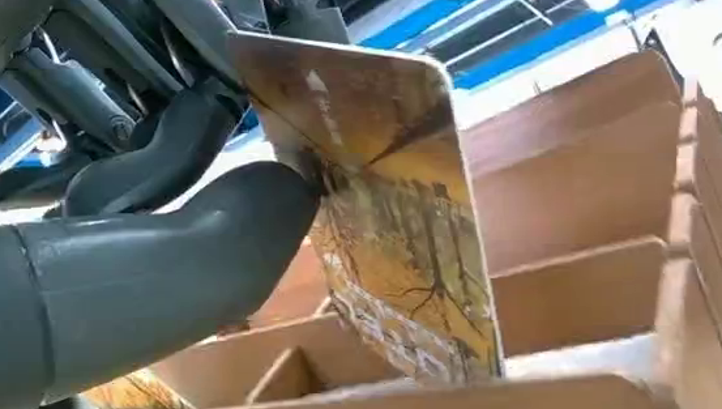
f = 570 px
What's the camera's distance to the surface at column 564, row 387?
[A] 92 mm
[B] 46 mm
[A]
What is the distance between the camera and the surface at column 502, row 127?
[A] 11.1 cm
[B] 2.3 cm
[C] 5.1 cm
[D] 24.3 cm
[D]
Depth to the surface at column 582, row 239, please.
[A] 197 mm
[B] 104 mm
[A]
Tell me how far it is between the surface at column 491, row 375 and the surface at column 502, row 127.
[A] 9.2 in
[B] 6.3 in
[B]
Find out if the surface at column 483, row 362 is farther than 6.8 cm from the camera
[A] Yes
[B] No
[A]
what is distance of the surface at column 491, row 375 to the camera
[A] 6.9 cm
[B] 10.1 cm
[B]
